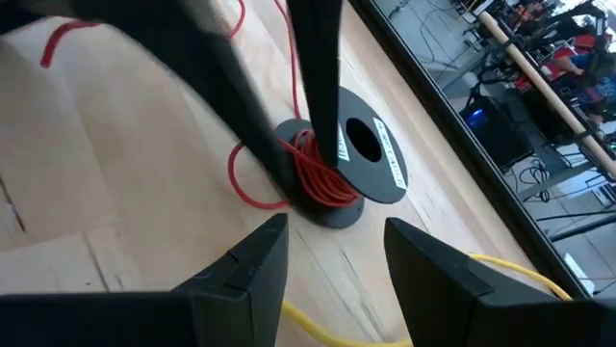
**please estimate depth for the red-wound reel @ (321, 183)
In centimetres, please.**
about 15.0 cm

**Order the point at (383, 170) and the point at (133, 243) by distance to the camera: which is closest?**
the point at (133, 243)

**How far from the camera would you say the point at (554, 153) is? In centimetres, please.**
about 202.8 cm

